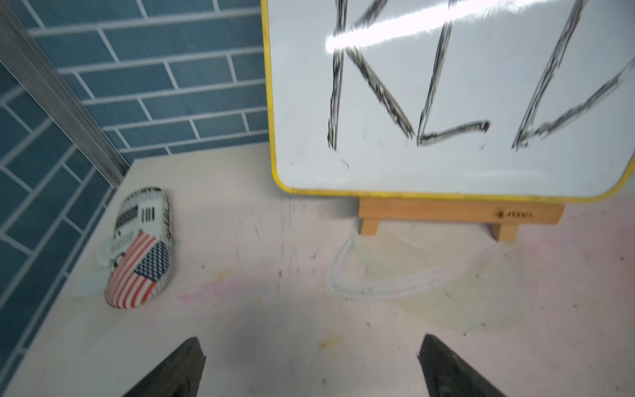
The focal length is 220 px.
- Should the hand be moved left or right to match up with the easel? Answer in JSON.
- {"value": "right"}
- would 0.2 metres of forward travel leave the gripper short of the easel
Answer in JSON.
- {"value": false}
